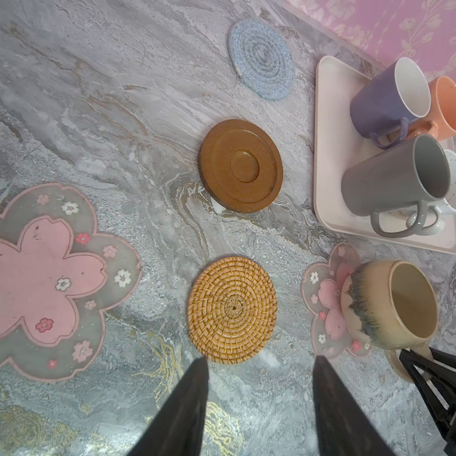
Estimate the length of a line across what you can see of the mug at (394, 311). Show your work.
Physical size ≈ 11.0 cm
Edge pixels: (369, 342), (425, 275)
Size in pixels = √((425 - 369)² + (342 - 275)²) = 87 px
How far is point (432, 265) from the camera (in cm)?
48.7
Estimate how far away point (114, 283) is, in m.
0.239
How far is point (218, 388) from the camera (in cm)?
27.1
